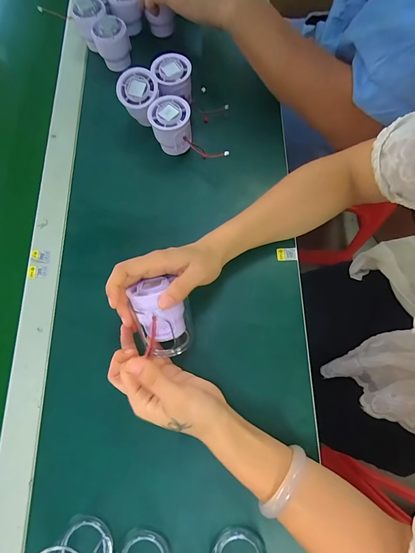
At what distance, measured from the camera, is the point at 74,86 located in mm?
461

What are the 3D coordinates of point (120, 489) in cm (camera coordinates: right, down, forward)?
(-8.9, 21.9, 30.4)

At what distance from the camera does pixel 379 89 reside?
1.100 ft

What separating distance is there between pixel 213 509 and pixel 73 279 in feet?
0.974

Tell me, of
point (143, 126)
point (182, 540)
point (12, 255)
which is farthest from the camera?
point (12, 255)

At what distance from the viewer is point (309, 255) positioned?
1014 mm

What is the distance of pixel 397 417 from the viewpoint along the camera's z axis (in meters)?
0.357

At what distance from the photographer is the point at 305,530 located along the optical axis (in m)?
0.256

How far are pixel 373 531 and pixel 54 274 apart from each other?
41.2cm

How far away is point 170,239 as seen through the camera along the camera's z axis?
0.382 metres

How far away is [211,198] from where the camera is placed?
40.9cm

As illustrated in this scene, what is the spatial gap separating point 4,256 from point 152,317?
710 mm

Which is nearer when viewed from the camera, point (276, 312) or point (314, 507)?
point (314, 507)

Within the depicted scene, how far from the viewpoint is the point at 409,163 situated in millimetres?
277

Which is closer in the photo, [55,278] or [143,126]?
[55,278]

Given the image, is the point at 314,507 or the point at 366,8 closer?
the point at 314,507

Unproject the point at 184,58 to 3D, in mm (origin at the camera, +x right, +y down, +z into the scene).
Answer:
(-30, -287, 390)

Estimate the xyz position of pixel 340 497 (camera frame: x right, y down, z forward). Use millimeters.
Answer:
(118, 197, 265)

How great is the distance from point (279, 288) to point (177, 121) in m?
0.243

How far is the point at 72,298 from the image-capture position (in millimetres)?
360

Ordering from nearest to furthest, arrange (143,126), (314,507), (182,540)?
(314,507) < (182,540) < (143,126)

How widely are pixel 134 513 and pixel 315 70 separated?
1.721 ft

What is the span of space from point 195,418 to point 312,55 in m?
0.418
